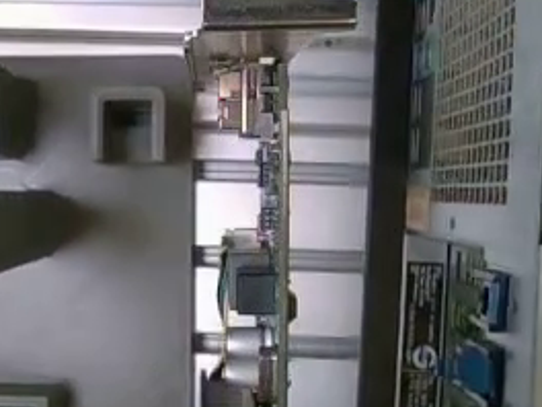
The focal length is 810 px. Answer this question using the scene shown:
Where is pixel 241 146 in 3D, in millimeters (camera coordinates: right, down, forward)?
(-14, -26, 365)

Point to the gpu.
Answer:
(249, 264)

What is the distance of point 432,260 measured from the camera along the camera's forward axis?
35.1 cm

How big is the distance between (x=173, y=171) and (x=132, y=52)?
5.8 centimetres

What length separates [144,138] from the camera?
1.110 ft

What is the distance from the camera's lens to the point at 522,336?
21.0 cm

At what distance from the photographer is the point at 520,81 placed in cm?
22.2

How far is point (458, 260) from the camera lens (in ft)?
0.890

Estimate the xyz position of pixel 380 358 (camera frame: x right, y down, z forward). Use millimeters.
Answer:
(46, 67, 356)

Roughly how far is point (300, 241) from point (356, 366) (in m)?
0.061

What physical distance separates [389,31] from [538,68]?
152 mm

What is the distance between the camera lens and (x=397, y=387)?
1.162 ft

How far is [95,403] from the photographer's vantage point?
35.7 centimetres

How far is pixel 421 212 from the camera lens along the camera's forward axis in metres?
0.321

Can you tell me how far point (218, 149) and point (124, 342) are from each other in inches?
3.79
